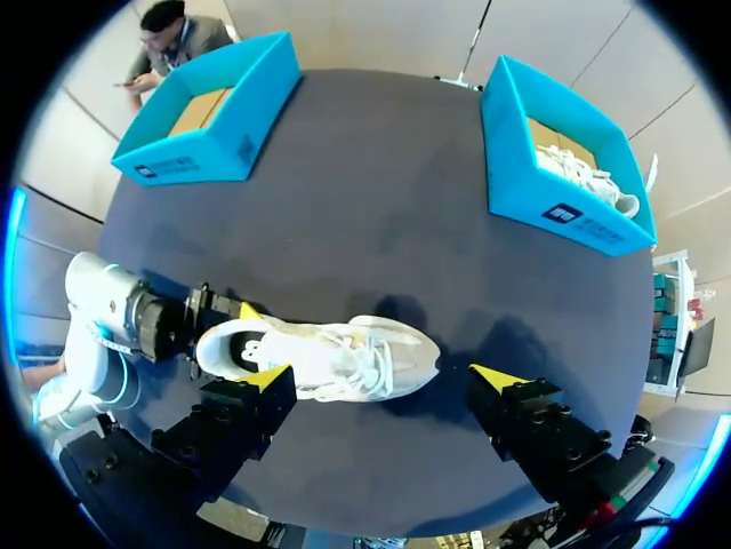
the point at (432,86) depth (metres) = 0.387
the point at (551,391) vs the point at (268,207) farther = point at (268,207)
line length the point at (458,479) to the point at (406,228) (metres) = 0.430
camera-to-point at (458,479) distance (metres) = 0.292
